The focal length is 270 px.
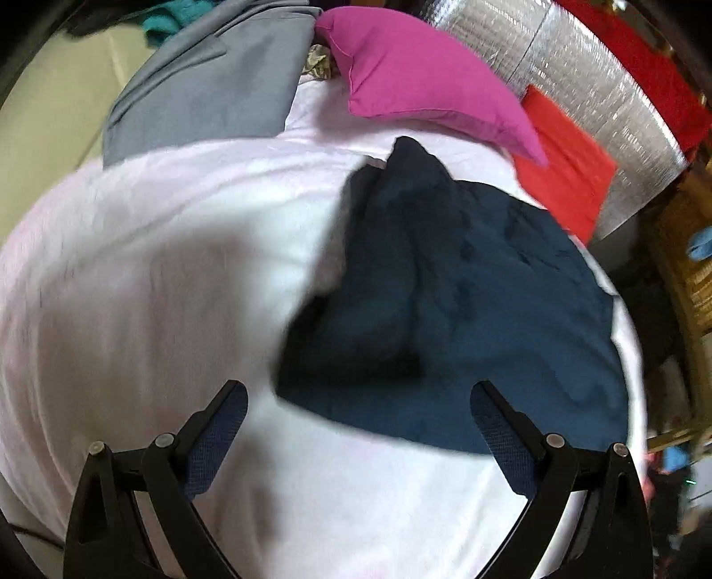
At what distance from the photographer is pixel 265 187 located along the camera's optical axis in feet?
0.782

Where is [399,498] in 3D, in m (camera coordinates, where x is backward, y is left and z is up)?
(-0.144, -0.029, -0.127)

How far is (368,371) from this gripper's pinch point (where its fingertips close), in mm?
15

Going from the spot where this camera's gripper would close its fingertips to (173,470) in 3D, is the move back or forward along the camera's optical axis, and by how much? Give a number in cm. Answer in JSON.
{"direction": "back", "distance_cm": 7.9}

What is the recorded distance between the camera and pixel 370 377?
14.3 centimetres

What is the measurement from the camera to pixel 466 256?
17.8 cm

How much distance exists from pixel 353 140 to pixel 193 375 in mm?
369

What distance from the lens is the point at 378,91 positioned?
0.766 feet

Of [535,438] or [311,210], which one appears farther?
[311,210]

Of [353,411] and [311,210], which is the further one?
[311,210]

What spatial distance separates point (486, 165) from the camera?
380 mm

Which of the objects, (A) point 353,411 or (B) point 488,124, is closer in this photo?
(A) point 353,411

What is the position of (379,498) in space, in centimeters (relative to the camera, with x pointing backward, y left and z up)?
(-14.1, -1.6, -12.4)

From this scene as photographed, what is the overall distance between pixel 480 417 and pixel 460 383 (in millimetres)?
49

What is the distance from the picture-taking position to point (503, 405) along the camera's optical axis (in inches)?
3.22

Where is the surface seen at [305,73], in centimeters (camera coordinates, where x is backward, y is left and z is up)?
(-31.3, 7.9, 37.0)

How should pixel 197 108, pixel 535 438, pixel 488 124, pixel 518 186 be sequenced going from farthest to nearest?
1. pixel 518 186
2. pixel 488 124
3. pixel 197 108
4. pixel 535 438

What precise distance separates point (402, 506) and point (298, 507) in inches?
2.67

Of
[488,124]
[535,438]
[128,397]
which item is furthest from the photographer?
[488,124]

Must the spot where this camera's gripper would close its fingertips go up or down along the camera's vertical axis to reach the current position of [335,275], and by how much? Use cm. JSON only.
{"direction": "up", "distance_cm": 5.9}

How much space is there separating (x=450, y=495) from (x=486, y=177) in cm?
44.6

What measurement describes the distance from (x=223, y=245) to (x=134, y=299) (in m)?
0.087

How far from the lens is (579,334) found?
19.8cm

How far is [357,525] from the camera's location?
127mm

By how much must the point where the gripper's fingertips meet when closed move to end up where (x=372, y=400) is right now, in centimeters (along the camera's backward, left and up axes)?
(-1.1, -0.9, -1.7)

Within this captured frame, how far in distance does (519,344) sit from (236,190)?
270mm

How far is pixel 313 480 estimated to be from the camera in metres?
0.138
